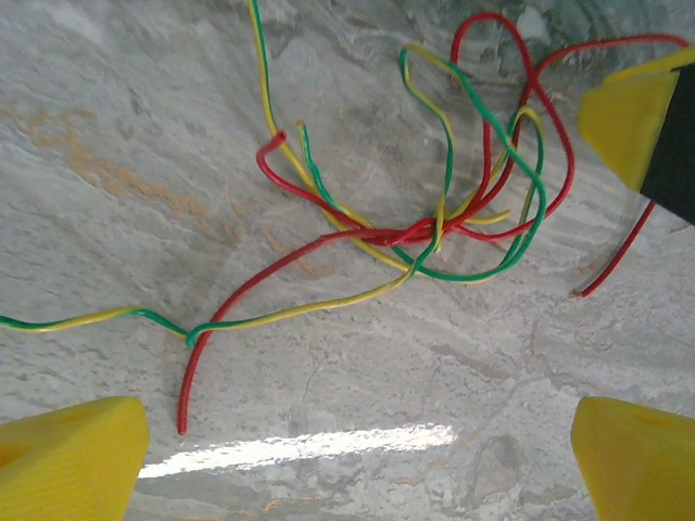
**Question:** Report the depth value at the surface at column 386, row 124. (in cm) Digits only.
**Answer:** 18.5

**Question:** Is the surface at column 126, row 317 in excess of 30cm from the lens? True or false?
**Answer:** False.

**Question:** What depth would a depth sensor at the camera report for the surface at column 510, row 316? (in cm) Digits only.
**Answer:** 20.7

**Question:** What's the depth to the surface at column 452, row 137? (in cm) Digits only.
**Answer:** 19.3

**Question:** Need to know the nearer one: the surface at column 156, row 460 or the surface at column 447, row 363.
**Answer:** surface at column 156, row 460

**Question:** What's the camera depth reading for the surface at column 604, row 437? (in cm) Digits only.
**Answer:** 8.3

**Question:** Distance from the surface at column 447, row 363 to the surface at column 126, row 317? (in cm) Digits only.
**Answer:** 13.4

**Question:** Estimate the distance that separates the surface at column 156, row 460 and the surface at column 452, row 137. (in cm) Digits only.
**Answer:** 17.8

